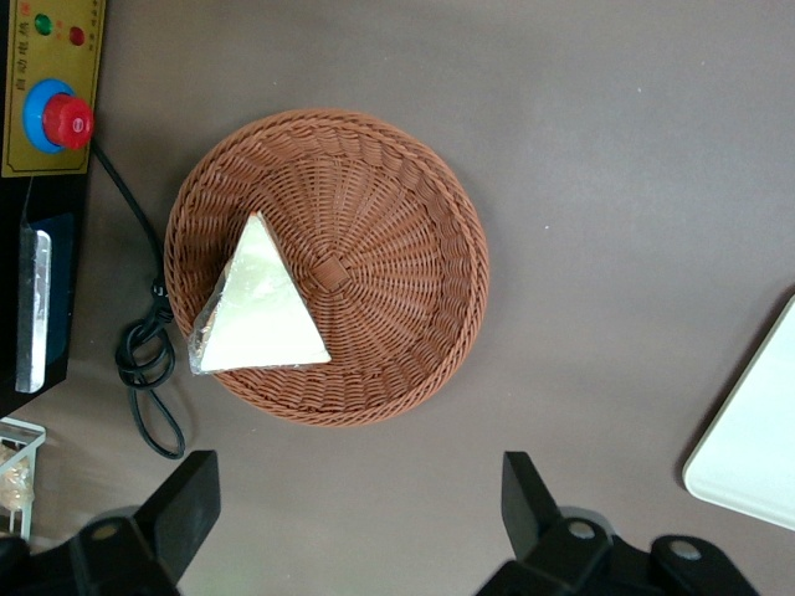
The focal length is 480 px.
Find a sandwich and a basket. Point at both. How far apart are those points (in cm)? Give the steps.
Sandwich: pixel (258, 308), depth ≈ 41.7 cm
Basket: pixel (399, 253), depth ≈ 45.9 cm
Offset in the image plane ≈ 13.2 cm
Depth offset = 45.9 - 41.7 = 4.2 cm
Straight-line distance = √(offset in the image plane² + depth offset²) = √(13.2² + 4.2²) = 13.9 cm
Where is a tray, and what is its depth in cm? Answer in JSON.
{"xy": [757, 435], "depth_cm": 51.4}
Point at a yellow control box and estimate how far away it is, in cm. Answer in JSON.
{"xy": [50, 81], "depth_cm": 37.9}
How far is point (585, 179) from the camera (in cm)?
44.7
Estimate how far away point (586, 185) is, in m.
0.449
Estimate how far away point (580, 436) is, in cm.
52.7
